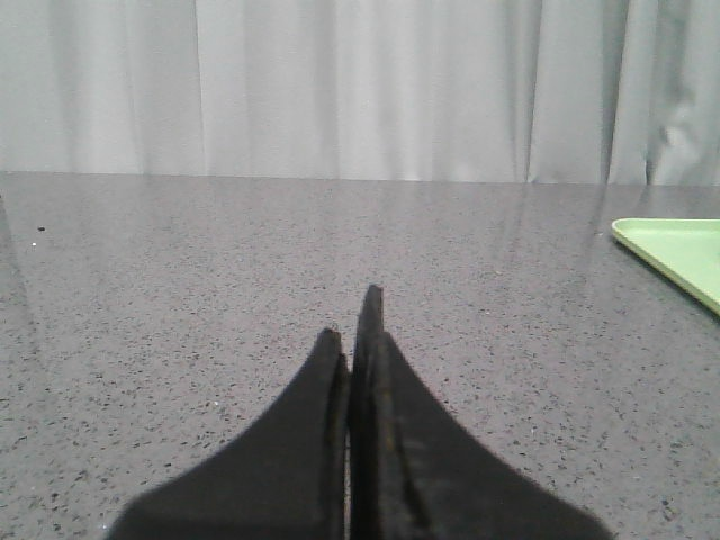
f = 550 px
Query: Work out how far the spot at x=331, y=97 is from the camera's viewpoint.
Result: 73.1 centimeters
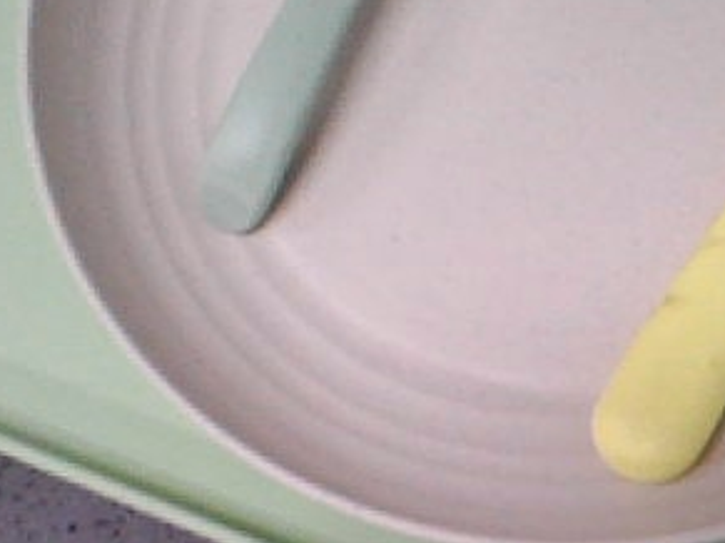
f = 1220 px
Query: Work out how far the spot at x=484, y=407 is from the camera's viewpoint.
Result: 25.3 centimeters
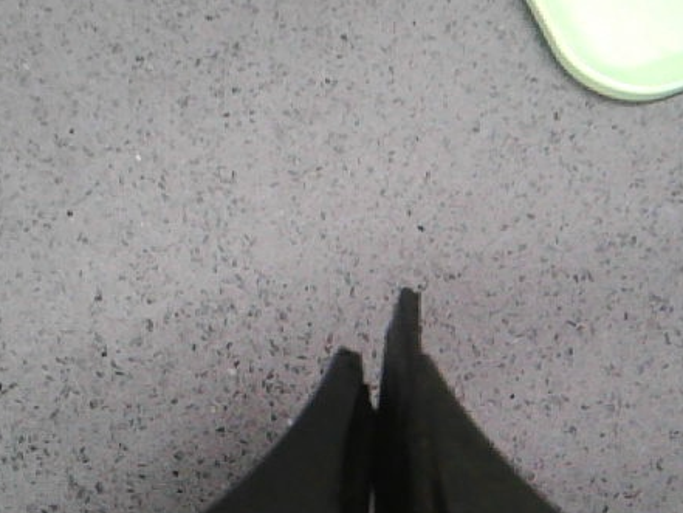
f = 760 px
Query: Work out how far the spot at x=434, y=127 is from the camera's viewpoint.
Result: 29.1 centimeters
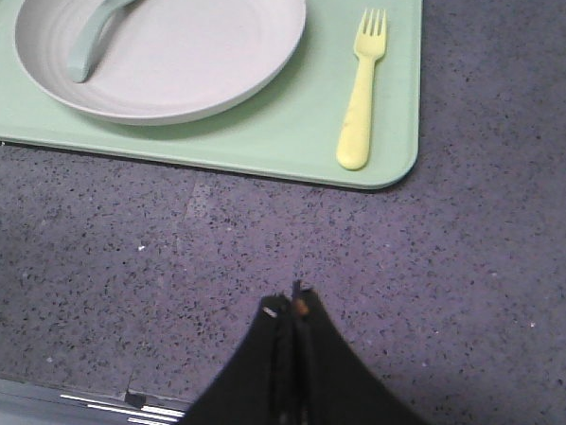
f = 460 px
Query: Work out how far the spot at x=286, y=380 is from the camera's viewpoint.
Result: 8.6 centimeters
